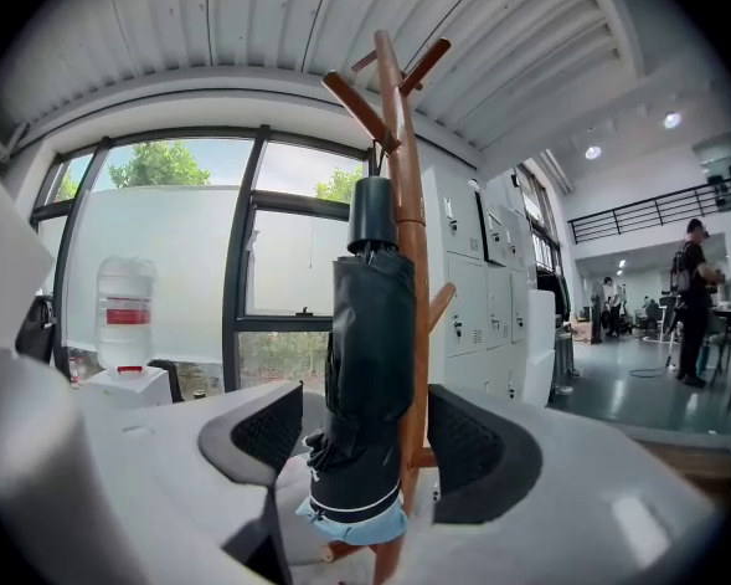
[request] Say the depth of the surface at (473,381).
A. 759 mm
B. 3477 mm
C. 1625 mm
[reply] A. 759 mm
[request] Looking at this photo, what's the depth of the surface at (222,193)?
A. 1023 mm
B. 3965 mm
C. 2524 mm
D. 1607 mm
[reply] A. 1023 mm
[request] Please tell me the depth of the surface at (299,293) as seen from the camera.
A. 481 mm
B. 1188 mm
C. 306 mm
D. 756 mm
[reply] B. 1188 mm
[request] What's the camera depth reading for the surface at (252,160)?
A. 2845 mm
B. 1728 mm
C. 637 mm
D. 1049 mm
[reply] D. 1049 mm
